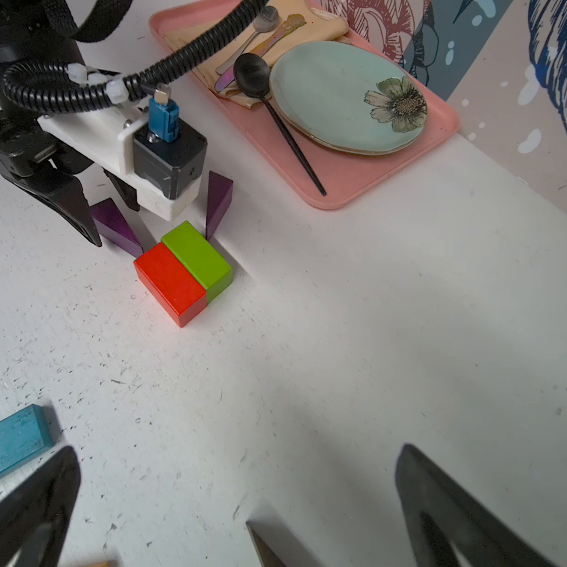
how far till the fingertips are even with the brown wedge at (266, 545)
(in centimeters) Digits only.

5

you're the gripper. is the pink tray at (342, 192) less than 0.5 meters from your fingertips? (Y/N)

Y

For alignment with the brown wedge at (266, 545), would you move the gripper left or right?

right

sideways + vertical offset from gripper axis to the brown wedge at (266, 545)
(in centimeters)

right: 2, down: 15

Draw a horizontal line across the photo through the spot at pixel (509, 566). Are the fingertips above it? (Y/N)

Y

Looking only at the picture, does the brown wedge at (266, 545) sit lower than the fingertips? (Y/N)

Y

